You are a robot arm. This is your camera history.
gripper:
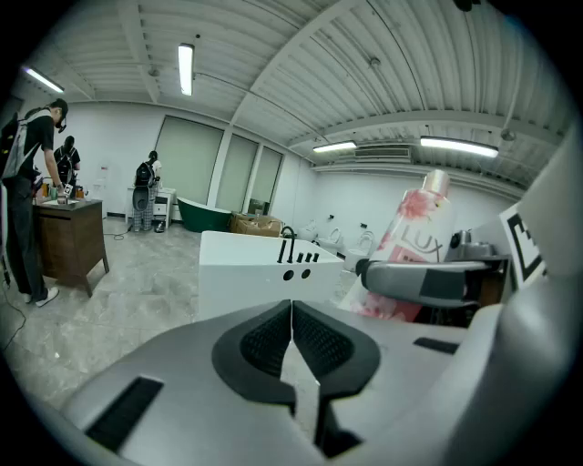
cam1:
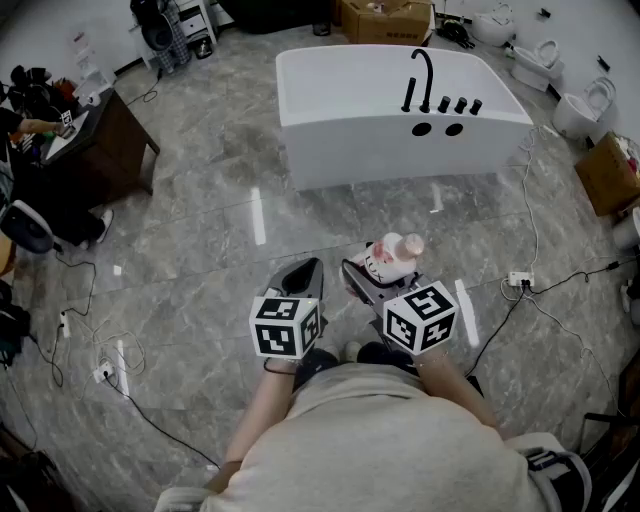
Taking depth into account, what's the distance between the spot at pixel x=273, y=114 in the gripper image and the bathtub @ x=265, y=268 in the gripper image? about 3.29 m
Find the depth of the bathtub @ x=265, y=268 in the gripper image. about 1.03 m
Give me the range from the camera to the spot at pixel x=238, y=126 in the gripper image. about 2.85 m
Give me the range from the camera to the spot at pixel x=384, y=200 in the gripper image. about 3.10 m
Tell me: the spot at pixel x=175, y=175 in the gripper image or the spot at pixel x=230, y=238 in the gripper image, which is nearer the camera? the spot at pixel x=230, y=238 in the gripper image
